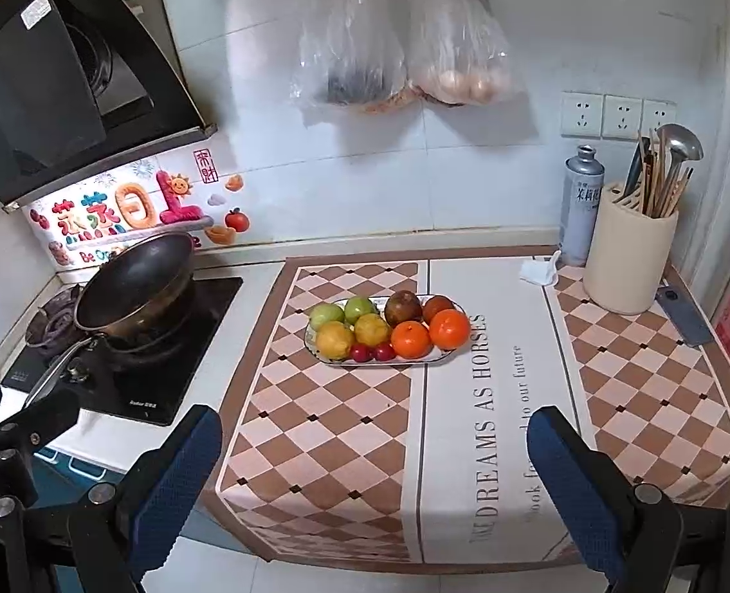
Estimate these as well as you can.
Where along the depth axis is the phone located at column 685, row 316, counting from the camera?
1: 98.2 inches
2: 47.0 inches
3: 22.5 inches
4: 205.0 inches
3
Say how far the spray can located at column 582, row 206 is from the point at column 571, row 351.
1: 22.5 inches
2: 11.0 inches
3: 5.4 inches
2
What's the camera depth reading for the point at column 169, row 471?
1: 1.9 inches
2: 5.7 inches
3: 3.3 inches
3
